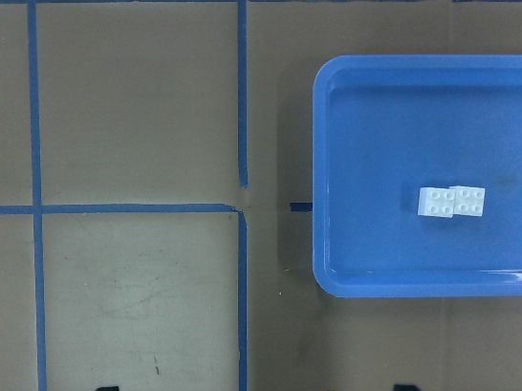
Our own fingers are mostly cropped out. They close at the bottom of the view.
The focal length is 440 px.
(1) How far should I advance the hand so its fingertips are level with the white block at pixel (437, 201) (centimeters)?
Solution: The white block at pixel (437, 201): 34.7 centimeters.
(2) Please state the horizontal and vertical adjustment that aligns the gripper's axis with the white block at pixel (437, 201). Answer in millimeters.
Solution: Go 224 millimeters right and 53 millimeters up.
